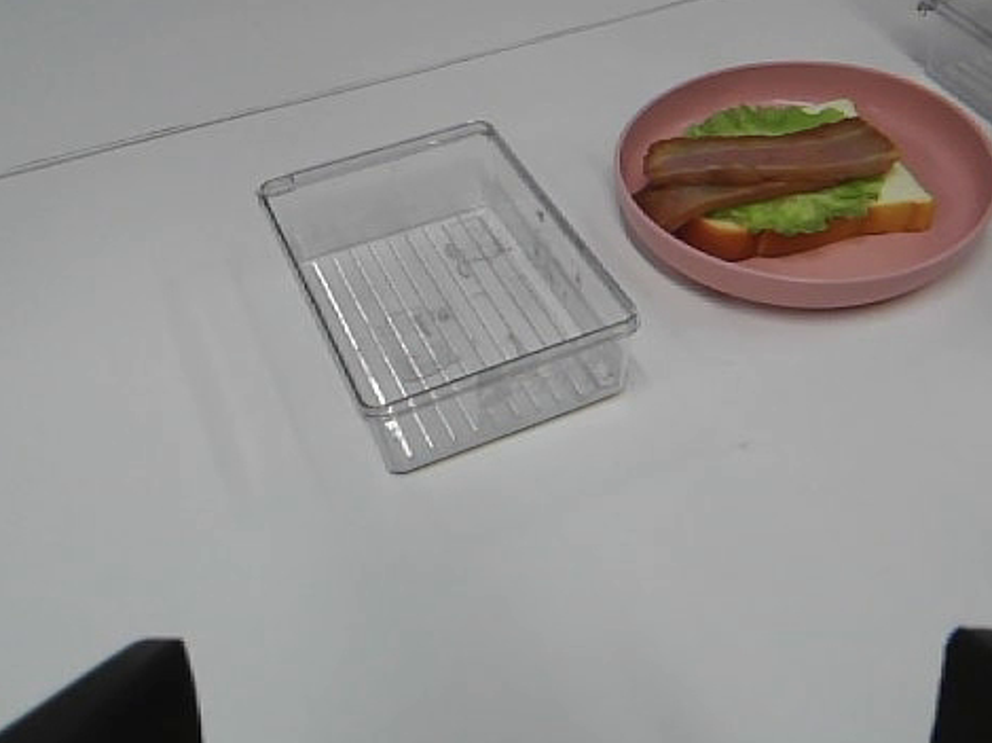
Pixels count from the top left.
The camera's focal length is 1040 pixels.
Would lifting the sandwich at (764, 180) straight up in the picture leave it on the right side of the image?
Yes.
If this photo were rotated 180 degrees, would the sandwich end up left of centre?
Yes.
